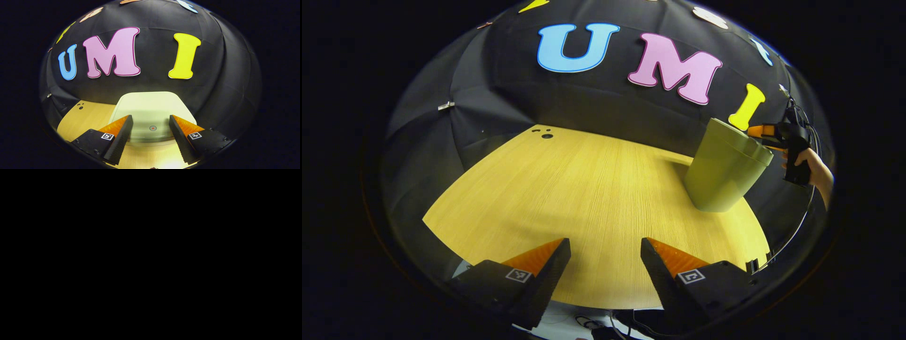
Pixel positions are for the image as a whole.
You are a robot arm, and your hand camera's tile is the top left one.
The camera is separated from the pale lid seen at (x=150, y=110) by 192 millimetres.
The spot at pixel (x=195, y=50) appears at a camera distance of 311 millimetres.
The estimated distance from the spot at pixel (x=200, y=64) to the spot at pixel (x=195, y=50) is 105 millimetres.
